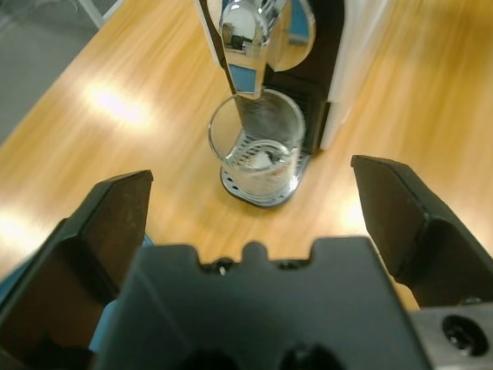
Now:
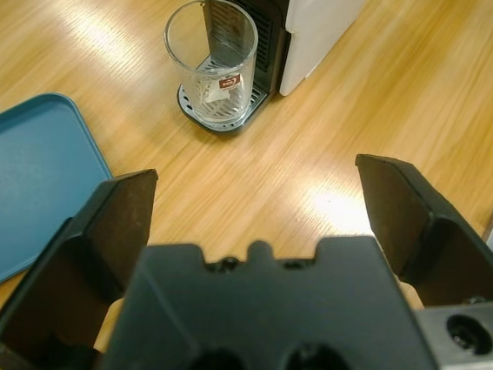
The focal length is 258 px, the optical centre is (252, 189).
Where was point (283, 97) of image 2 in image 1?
[323, 151]
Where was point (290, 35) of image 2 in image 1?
[331, 104]
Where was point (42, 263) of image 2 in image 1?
on the gripper
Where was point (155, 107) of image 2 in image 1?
[199, 190]
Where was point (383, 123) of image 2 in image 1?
[442, 152]
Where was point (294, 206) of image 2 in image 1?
hidden
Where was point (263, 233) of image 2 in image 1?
hidden
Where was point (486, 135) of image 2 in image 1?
out of view
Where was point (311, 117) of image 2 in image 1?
hidden
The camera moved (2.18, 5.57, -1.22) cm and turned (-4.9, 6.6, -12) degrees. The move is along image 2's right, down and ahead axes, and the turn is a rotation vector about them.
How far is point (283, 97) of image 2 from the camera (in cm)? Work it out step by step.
Same point in image 1: (323, 151)
Lens distortion: small
With the camera's turn undone = (323, 151) rotated by (4.9, -6.6, 12) degrees = (301, 142)
Disparity in y = 142 - 97 = 45 px
Pixels from centre = 142 - 189 = -47 px
Depth = (focal length * move down - pixels from centre * move ahead) / disparity = (258 * 5.57 - (-47) * (-1.22)) / 45 = (1437.06 - 57.34) / 45 = 1379.72 / 45 = 30.7 cm
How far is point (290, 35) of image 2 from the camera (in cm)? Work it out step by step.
Same point in image 1: (331, 104)
Lens distortion: small
With the camera's turn undone = (331, 104) rotated by (4.9, -6.6, 12) degrees = (319, 98)
Disparity in y = 98 - 35 = 63 px
Pixels from centre = 98 - 189 = -91 px
Depth = (focal length * move down - pixels from centre * move ahead) / disparity = (258 * 5.57 - (-91) * (-1.22)) / 63 = (1437.06 - 111.02) / 63 = 1326.04 / 63 = 21.0 cm
